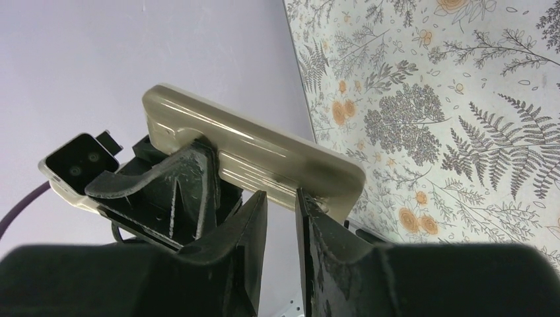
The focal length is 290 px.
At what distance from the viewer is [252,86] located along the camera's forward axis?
27.28 inches

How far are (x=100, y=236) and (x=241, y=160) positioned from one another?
0.62m

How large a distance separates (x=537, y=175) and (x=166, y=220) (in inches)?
12.15

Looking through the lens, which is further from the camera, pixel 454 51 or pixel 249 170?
pixel 454 51

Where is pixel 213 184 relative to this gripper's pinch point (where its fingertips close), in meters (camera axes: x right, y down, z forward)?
(-0.039, -0.005, 0.017)

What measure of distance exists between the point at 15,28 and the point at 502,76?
76.9 cm

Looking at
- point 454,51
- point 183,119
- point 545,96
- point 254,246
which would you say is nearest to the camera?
point 254,246

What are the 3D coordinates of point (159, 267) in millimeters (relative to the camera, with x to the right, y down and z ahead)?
(-14, 12, 33)

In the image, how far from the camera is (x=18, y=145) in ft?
1.82

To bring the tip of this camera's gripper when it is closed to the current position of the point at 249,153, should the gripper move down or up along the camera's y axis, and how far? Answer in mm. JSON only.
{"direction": "up", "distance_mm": 23}

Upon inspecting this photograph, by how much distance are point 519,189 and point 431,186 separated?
106 mm

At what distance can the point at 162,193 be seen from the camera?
189 millimetres

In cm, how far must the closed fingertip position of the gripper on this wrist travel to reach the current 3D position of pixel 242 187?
3.0

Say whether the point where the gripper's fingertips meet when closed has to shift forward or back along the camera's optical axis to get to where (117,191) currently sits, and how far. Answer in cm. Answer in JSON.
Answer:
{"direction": "forward", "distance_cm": 4.5}

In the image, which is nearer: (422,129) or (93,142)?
(93,142)

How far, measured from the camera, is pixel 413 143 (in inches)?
14.71

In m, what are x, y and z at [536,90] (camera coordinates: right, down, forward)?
(0.205, -0.058, 0.228)

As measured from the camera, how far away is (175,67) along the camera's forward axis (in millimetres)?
631

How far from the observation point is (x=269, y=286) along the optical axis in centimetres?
77.5

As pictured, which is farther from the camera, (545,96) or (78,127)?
(78,127)

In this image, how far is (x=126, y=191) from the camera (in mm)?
192

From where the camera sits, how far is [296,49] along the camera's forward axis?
2.000ft

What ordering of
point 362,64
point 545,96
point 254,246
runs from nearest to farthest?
point 254,246, point 545,96, point 362,64

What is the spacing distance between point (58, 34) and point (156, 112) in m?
0.58

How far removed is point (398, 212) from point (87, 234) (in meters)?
0.64

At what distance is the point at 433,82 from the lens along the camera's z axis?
1.035ft

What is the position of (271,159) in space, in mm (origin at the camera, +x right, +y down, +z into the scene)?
(-6, -1, 150)
